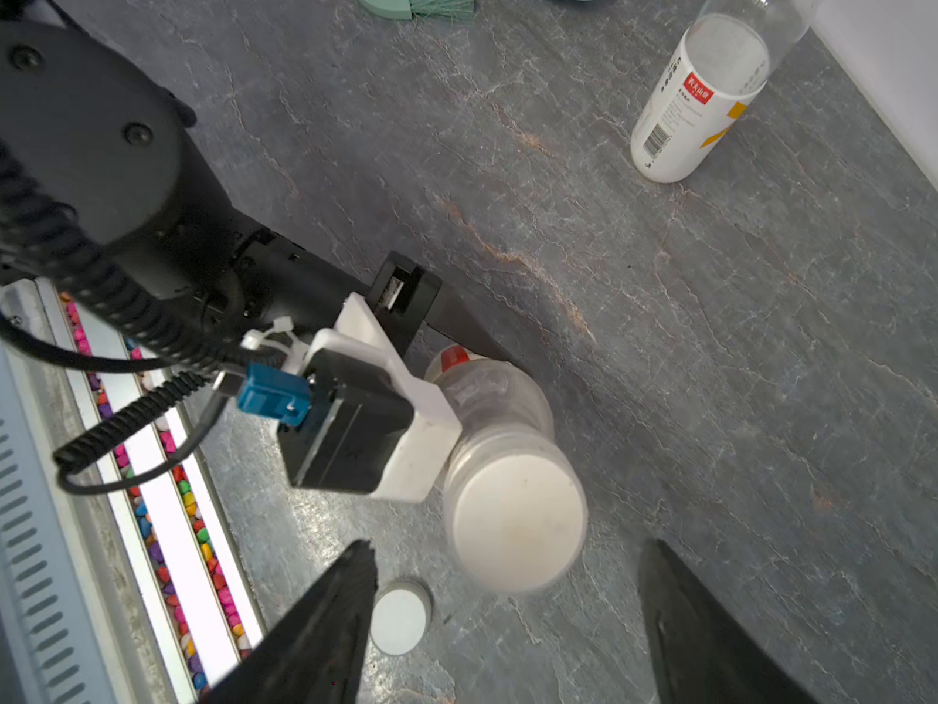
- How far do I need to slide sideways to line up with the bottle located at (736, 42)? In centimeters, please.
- 14.6 centimeters to the right to line up with the bottle located at (736, 42).
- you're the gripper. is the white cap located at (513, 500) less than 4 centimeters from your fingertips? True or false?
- true
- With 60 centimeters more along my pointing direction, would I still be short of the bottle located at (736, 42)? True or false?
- false
